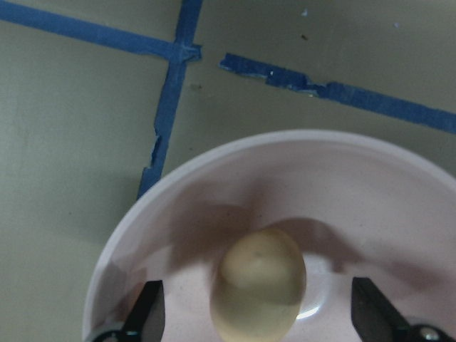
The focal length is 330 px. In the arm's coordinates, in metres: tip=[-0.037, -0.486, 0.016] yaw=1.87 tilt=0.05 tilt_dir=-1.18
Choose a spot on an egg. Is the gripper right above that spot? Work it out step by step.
Egg: at (258, 288)
Going straight down, the gripper lands at: (255, 290)
Error right in the image ≈ 0.001 m
Error up in the image ≈ 0.010 m
Image right, in the arm's axes = (cos(yaw), sin(yaw)) = (cos(1.87), sin(1.87)) = (-0.295, 0.956)
Image up, in the arm's axes = (-sin(yaw), cos(yaw)) = (-0.956, -0.295)
Move = error right × image right + error up × image up = 0.001 × (-0.295, 0.956) + 0.010 × (-0.956, -0.295) = (-0.010, -0.002) m
New position = tip + move = (-0.037, -0.486) + (-0.010, -0.002) = (-0.047, -0.488) m
Distance to move = √((-0.010)² + (-0.002)²) = 0.010 m
Lined up (within 0.02 m)? 0.010 < 0.02, so yes
